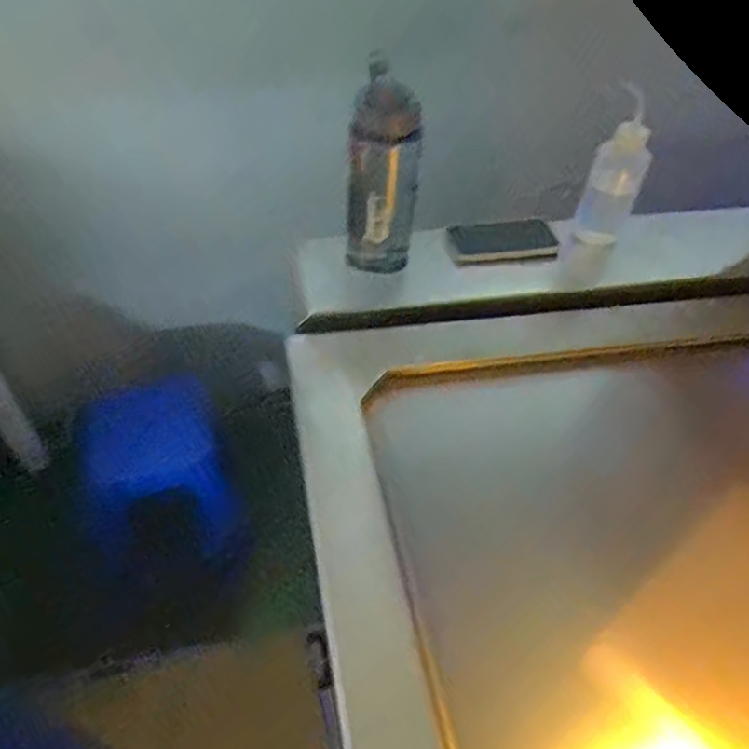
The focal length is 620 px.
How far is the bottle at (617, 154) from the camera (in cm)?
88.6
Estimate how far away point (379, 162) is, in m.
0.774
